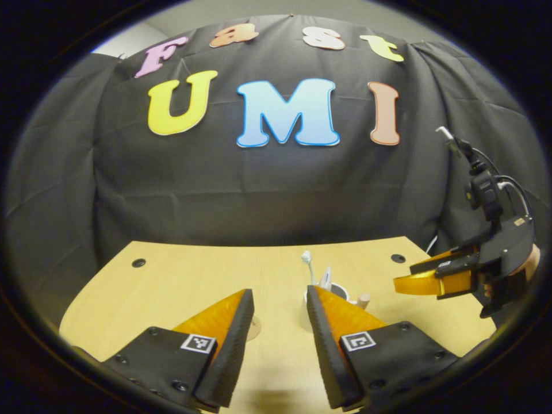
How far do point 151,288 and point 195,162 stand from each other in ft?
2.015

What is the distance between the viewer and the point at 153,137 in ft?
2.201

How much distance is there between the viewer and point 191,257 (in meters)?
0.569

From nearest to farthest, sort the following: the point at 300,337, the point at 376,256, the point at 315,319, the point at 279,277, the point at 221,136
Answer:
the point at 315,319, the point at 300,337, the point at 279,277, the point at 376,256, the point at 221,136

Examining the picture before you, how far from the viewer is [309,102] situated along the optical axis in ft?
2.190

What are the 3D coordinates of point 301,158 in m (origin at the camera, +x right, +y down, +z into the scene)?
(0.110, -0.239, 0.756)

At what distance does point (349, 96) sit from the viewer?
64.3cm

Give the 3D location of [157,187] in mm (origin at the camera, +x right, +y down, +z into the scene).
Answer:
(-588, -113, 760)

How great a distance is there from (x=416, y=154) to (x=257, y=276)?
955mm

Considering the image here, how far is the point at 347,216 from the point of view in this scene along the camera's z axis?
834 mm

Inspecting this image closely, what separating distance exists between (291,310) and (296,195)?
0.556 metres

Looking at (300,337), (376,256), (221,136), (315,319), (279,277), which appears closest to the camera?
(315,319)

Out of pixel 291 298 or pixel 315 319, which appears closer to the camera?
pixel 315 319

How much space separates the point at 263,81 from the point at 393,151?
0.711 meters

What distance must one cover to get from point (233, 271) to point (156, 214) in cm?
59.6

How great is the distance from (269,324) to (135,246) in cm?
63.6

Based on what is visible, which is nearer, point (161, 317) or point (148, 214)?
point (161, 317)

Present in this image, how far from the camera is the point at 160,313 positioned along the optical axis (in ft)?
1.010

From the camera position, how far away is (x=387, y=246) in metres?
0.643

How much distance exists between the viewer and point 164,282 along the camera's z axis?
0.426 metres

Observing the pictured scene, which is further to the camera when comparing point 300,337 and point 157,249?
point 157,249

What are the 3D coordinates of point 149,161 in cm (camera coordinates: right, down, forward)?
(-62.1, -25.3, 70.9)

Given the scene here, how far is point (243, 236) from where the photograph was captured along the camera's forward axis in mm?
869
